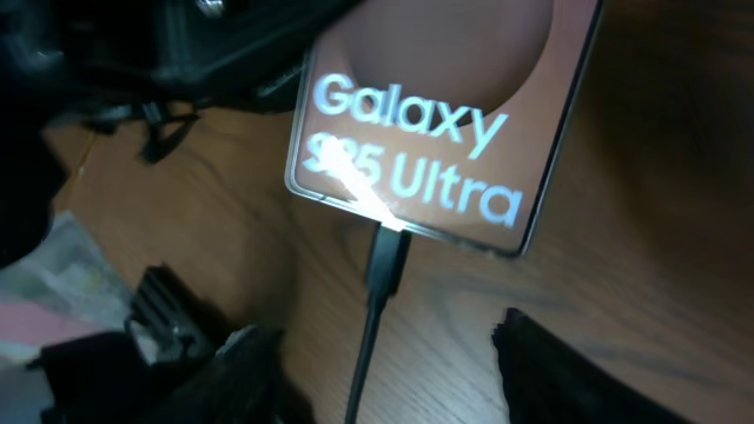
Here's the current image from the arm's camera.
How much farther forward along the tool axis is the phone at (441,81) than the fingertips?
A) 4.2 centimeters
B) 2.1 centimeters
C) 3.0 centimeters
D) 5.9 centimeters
A
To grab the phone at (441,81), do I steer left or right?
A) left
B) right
B
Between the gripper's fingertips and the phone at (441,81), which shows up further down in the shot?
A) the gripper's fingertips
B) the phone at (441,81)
A
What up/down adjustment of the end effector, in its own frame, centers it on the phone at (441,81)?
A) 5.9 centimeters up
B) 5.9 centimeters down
A
